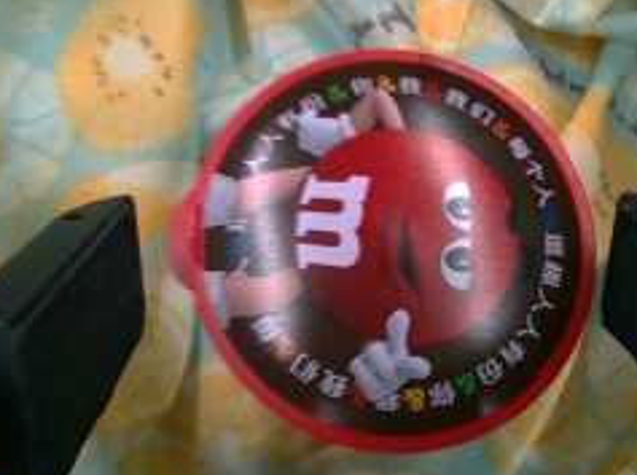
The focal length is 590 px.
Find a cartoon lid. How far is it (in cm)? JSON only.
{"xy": [383, 253], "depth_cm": 8.7}
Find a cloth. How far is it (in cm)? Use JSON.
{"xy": [28, 17], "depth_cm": 15.6}
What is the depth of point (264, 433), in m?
0.15
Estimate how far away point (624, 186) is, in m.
0.16
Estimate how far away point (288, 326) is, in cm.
8.6
